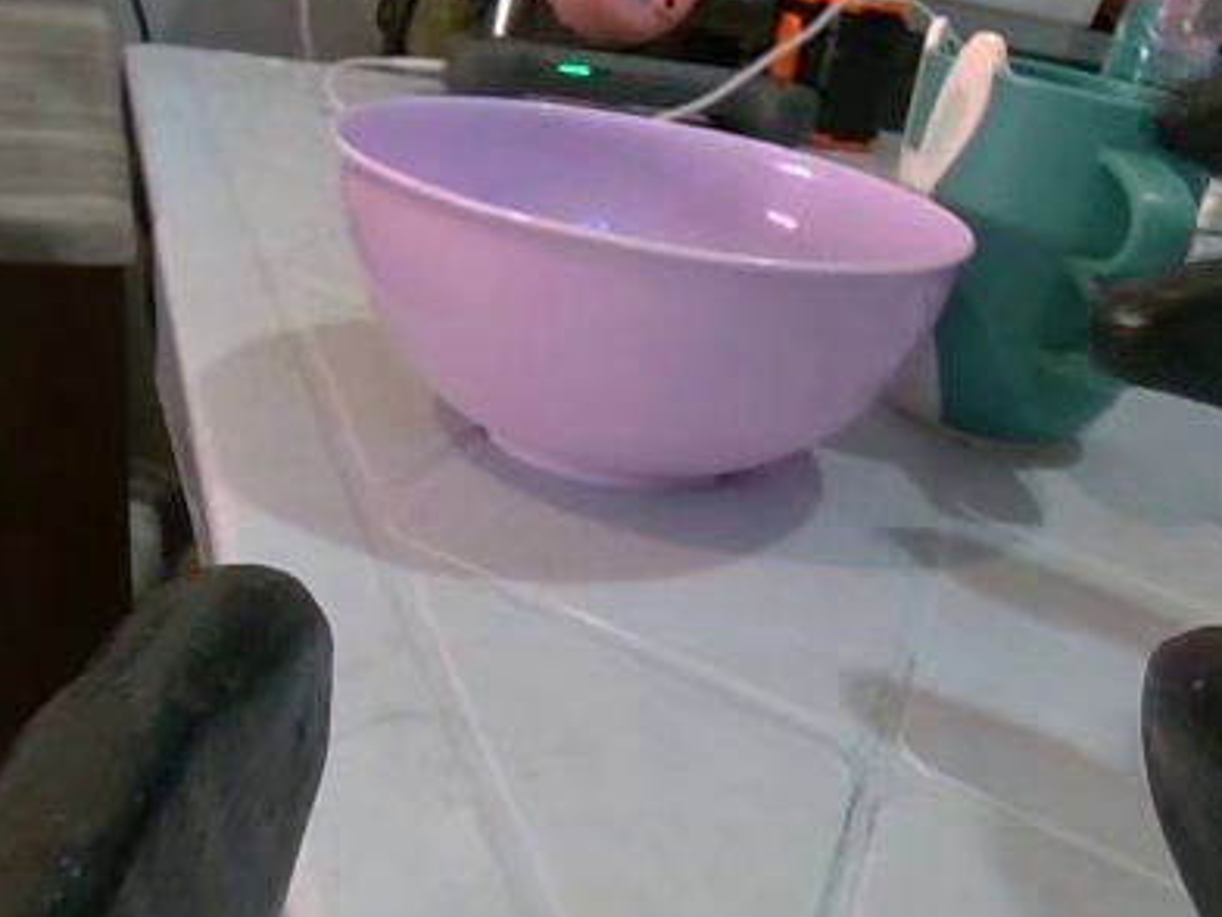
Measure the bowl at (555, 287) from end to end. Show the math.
Actual size ≈ 10.9 cm
Edges: (361, 250), (906, 354)
Size in pixels = sqrt((906 - 361)^2 + (354 - 250)^2) = 555 px
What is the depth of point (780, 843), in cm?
19.1
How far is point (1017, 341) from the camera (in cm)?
31.7
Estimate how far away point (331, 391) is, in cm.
29.9
